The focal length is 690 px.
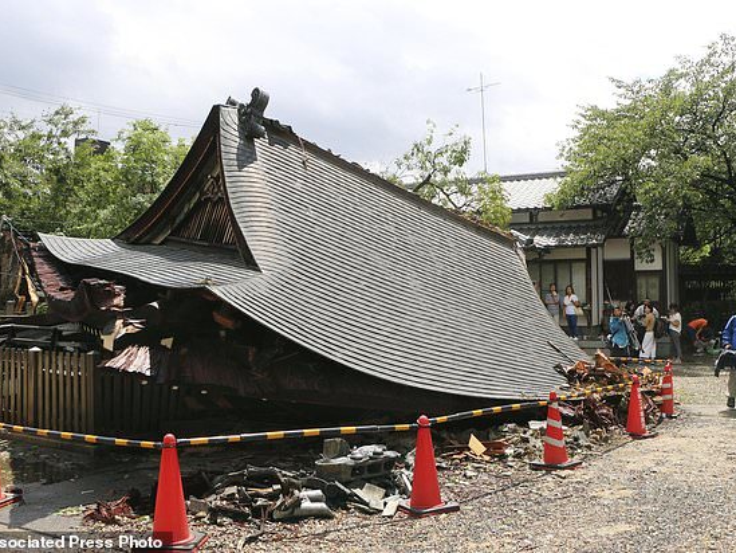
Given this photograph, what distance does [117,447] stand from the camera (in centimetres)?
842

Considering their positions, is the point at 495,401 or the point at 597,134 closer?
the point at 495,401

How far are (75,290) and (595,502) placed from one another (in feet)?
18.5

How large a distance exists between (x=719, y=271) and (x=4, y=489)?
22.0 m

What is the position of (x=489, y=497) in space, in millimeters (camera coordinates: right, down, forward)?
(1051, 1899, 5964)

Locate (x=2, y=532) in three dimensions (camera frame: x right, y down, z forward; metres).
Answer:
(-2.77, 1.93, 5.30)

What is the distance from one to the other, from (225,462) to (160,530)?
3.03 meters

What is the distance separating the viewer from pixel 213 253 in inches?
360

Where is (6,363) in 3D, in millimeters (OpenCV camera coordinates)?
(-4648, 1111, 9000)

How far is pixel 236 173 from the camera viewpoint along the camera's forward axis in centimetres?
900

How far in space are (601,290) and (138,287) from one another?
17.4 m

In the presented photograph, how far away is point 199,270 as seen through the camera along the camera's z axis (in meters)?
7.84

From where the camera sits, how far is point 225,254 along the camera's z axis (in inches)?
352

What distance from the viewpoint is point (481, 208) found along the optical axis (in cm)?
2213

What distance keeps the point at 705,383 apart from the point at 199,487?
1125cm

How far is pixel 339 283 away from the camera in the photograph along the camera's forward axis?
8515mm

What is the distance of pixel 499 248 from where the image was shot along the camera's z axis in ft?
43.0

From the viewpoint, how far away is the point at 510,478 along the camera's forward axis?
21.7 ft

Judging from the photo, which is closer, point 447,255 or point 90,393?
point 90,393

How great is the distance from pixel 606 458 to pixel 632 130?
14.6 m

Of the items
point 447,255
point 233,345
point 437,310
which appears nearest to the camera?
point 233,345

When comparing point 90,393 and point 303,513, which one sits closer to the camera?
point 303,513

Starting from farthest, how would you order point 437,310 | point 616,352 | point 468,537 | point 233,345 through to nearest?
1. point 616,352
2. point 437,310
3. point 233,345
4. point 468,537
